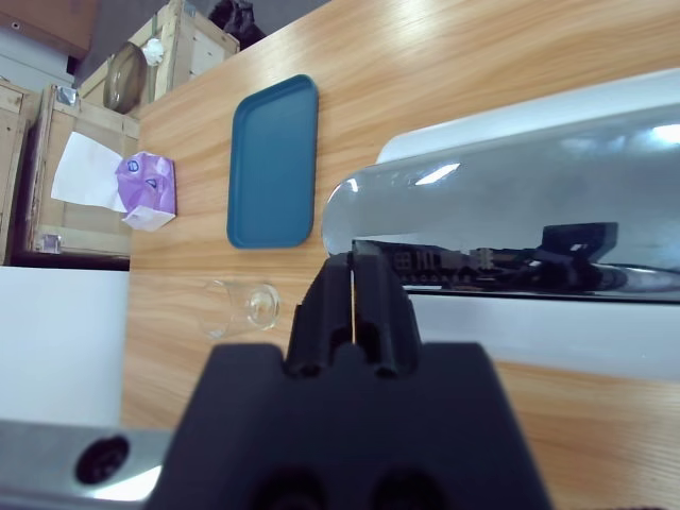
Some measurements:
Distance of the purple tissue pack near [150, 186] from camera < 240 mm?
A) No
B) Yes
A)

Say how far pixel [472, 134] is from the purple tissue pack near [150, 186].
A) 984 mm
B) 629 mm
B)

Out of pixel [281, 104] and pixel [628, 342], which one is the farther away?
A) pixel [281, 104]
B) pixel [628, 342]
A)

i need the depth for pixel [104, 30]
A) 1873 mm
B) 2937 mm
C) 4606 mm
B)

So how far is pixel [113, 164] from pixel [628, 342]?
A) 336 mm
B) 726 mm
B)

